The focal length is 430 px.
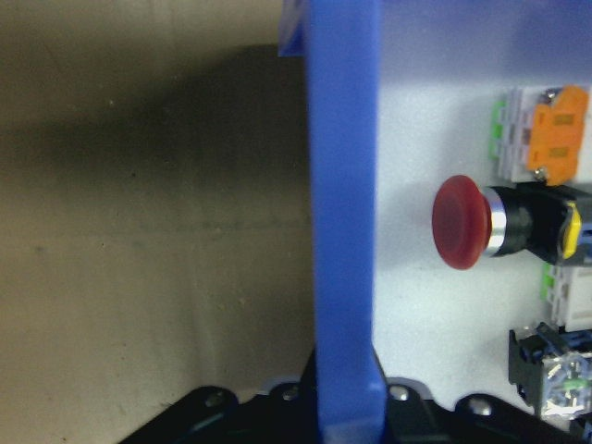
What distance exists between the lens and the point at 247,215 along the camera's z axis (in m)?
0.26

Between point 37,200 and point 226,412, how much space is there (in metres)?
0.20

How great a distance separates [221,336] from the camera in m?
0.28

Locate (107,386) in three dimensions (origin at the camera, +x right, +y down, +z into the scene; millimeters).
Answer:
(-129, 110, 287)

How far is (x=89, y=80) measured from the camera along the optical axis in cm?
22.9

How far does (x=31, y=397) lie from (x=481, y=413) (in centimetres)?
29.8

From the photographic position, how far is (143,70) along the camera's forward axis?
0.23m

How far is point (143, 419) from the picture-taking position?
296mm

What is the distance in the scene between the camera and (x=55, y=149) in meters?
0.24

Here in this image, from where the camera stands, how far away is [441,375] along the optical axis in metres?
0.23

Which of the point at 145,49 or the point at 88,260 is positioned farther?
the point at 88,260

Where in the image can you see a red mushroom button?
(462, 222)

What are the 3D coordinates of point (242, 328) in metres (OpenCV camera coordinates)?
(-0.037, 0.070, 0.281)

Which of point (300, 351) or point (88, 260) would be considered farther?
point (300, 351)

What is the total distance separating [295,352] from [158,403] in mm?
101

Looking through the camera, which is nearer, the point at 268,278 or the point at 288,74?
the point at 288,74

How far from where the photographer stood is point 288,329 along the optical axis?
282 mm

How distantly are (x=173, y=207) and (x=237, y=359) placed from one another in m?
0.11
